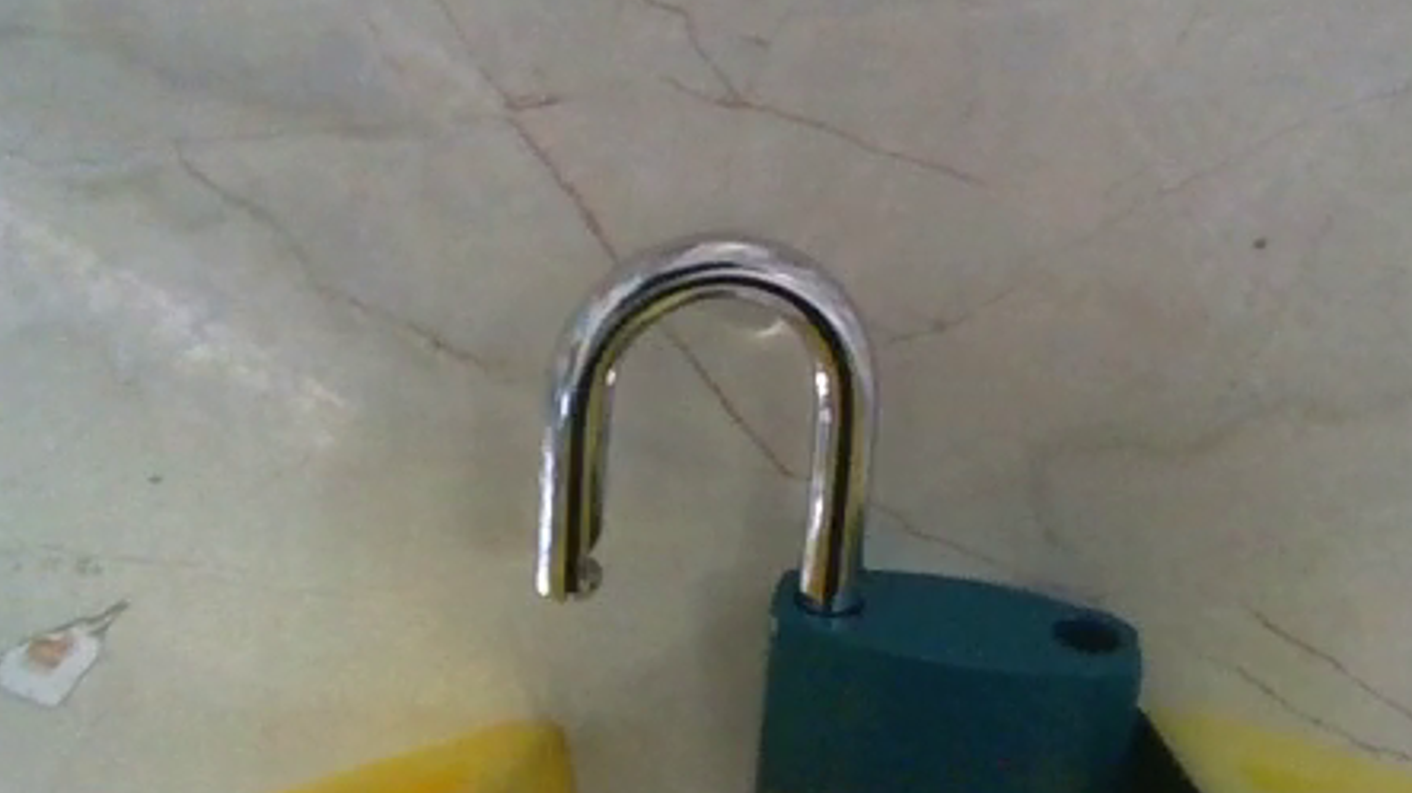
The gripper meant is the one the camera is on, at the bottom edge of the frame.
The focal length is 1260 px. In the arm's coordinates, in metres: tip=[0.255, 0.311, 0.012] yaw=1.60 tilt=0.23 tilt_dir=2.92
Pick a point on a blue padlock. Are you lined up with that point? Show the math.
Blue padlock: at (941, 781)
Going straight down, the gripper lands at: (850, 775)
Offset right in the picture ~ 0.005 m
Offset up in the picture ~ 0.007 m
Picture right, in the arm's axes = (cos(yaw), sin(yaw)) = (cos(1.60), sin(1.60)) = (-0.029, 1.000)
Picture up, in the arm's axes = (-sin(yaw), cos(yaw)) = (-1.000, -0.029)
Move = offset right * picture right + offset up * picture up = 0.005 * (-0.029, 1.000) + 0.007 * (-1.000, -0.029) = (-0.007, 0.005) m
New position = tip + move = (0.255, 0.311) + (-0.007, 0.005) = (0.248, 0.316) m
Length of the move = sqrt((-0.007)**2 + 0.005**2) = 0.009 m
Lined up (within 0.02 m)? 0.009 < 0.02, so yes
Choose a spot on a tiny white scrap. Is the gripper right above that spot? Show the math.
Tiny white scrap: at (58, 651)
Going straight down, the gripper lands at: (850, 775)
Offset right in the picture ~ -0.057 m
Offset up in the picture ~ 0.012 m
Picture right, in the arm's axes = (cos(yaw), sin(yaw)) = (cos(1.60), sin(1.60)) = (-0.029, 1.000)
Picture up, in the arm's axes = (-sin(yaw), cos(yaw)) = (-1.000, -0.029)
Move = offset right * picture right + offset up * picture up = -0.057 * (-0.029, 1.000) + 0.012 * (-1.000, -0.029) = (-0.010, -0.057) m
New position = tip + move = (0.255, 0.311) + (-0.010, -0.057) = (0.245, 0.254) m
Length of the move = sqrt((-0.010)**2 + (-0.057)**2) = 0.058 m
Lined up (within 0.02 m)? 0.058 >= 0.02, so no
